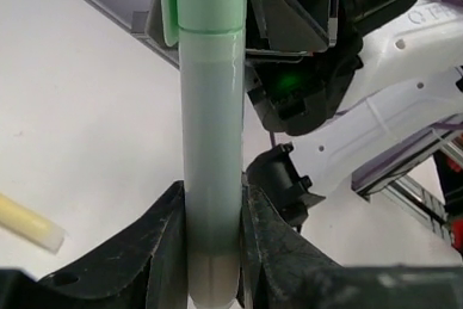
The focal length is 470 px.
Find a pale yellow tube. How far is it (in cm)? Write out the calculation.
Position in the image: (12, 217)
Edges: (3, 228), (17, 203)
Span in pixels = √((17 − 3)² + (228 − 203)²) = 29 px
Physical span ≈ 2.6 cm
Depth = focal length × physical span / span in pixels = 470 × 2.6 / 29 = 42.1 cm
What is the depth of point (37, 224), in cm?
44.5
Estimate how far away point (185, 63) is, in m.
0.094
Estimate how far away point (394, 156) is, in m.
0.858
